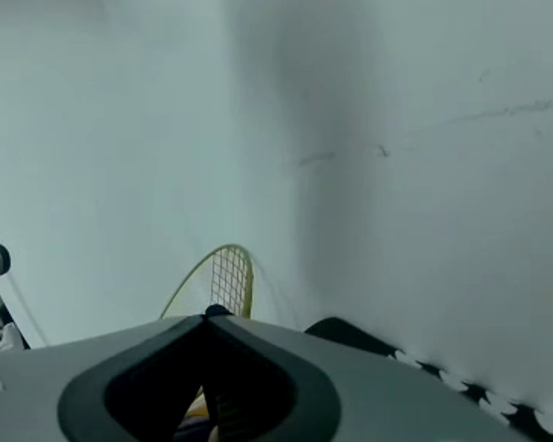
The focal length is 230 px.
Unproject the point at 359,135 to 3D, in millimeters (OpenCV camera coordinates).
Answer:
(100, -97, 264)

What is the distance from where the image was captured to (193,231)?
0.908 meters

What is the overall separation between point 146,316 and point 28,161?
1.082 metres

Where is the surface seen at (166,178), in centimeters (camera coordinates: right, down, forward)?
(-48.2, -18.9, 92.3)

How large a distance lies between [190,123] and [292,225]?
1.325ft

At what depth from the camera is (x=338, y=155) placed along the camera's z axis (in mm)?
299

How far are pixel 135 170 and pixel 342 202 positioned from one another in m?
1.076

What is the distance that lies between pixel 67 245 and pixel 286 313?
1119 mm

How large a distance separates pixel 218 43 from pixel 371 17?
309mm

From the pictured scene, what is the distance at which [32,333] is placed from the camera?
2.538 feet

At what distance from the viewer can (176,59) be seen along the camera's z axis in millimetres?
493

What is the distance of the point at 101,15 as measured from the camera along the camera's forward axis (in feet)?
2.520

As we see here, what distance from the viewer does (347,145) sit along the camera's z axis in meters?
0.282

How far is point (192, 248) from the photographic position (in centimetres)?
102.8

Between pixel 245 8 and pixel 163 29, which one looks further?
pixel 163 29

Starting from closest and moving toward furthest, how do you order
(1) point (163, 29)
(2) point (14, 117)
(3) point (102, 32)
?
1. (1) point (163, 29)
2. (2) point (14, 117)
3. (3) point (102, 32)

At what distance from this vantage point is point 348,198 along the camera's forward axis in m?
0.311

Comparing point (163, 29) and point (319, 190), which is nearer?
point (319, 190)

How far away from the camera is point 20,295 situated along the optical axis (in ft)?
2.400

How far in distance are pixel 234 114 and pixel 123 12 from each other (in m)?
0.937

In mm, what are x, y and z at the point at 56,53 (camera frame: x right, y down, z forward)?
(-1121, -921, 682)

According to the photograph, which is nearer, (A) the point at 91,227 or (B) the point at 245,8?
(B) the point at 245,8

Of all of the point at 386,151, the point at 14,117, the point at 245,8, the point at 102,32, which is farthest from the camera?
the point at 102,32
